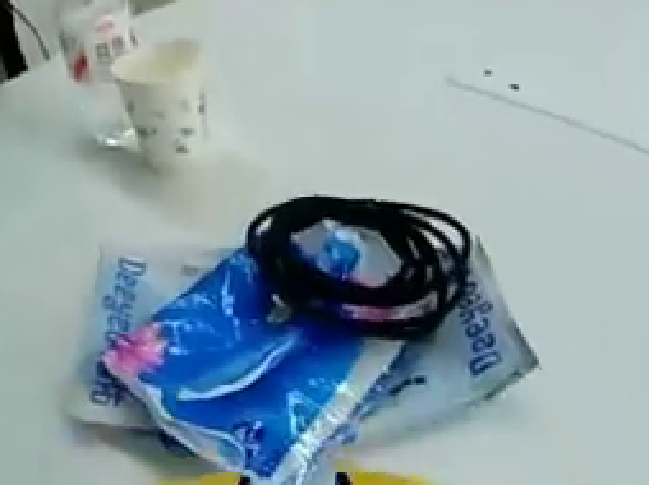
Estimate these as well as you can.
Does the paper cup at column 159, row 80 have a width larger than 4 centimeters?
Yes.
